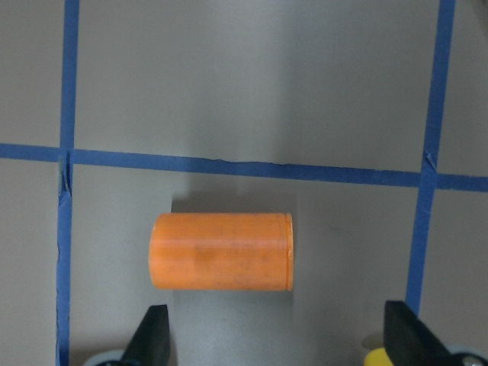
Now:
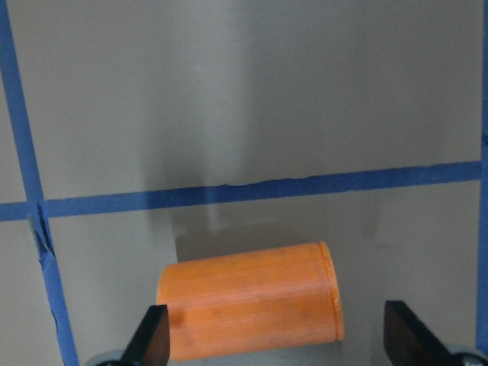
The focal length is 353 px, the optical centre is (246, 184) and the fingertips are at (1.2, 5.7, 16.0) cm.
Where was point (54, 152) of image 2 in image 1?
[90, 112]
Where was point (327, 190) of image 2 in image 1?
[299, 176]
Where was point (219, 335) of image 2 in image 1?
[194, 269]
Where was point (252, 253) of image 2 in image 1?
[231, 213]
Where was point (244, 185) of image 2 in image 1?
[235, 162]
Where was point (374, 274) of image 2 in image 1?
[326, 249]
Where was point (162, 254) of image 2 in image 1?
[159, 205]
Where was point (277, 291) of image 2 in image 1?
[245, 241]
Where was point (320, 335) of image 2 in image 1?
[273, 277]
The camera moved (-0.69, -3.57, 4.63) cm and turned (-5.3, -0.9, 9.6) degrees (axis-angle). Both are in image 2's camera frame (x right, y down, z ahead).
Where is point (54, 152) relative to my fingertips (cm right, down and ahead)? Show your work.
Same point in image 1: (90, 112)
Lens distortion: small
Without the rotation = (90, 112) rotated by (5.3, 0.9, -9.6) degrees = (81, 105)
Shift in y = 105 - 152 = -47 px
Pixels from centre = 105 - 184 = -79 px
Depth = (focal length * move down - pixels from centre * move ahead) / shift = (353 * (-3.57) - (-79) * 4.63) / (-47) = (-1260.21 - (-365.77)) / (-47) = -894.44 / (-47) = 19.0 cm
Right of the camera = (x - centre x) * depth / focal length = (54 - 246) * 19.0 / 353 = -10.3 cm
Down from the camera = (y - centre y) * depth / focal length = (152 - 184) * 19.0 / 353 = -1.7 cm
Offset = (right, down, depth) - fingertips = (-10.3, -1.7, 19.0) - (1.2, 5.7, 16.0) = (-11.5, -7.4, 3.0) cm
Would closing now pinch that exact spot? no
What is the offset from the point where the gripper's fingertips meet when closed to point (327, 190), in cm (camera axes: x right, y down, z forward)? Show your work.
Same point in image 1: (299, 176)
Lens distortion: small
Without the rotation = (299, 176) rotated by (5.3, 0.9, -9.6) degrees = (300, 134)
Shift in y = 134 - 190 = -56 px
Pixels from centre = 134 - 184 = -50 px
Depth = (focal length * move down - pixels from centre * move ahead) / shift = (353 * (-3.57) - (-50) * 4.63) / (-56) = (-1260.21 - (-231.5)) / (-56) = -1028.71 / (-56) = 18.4 cm
Right of the camera = (x - centre x) * depth / focal length = (327 - 246) * 18.4 / 353 = 4.2 cm
Down from the camera = (y - centre y) * depth / focal length = (190 - 184) * 18.4 / 353 = 0.3 cm
Offset = (right, down, depth) - fingertips = (4.2, 0.3, 18.4) - (1.2, 5.7, 16.0) = (3.0, -5.4, 2.4) cm
Would closing now pinch that exact spot? no
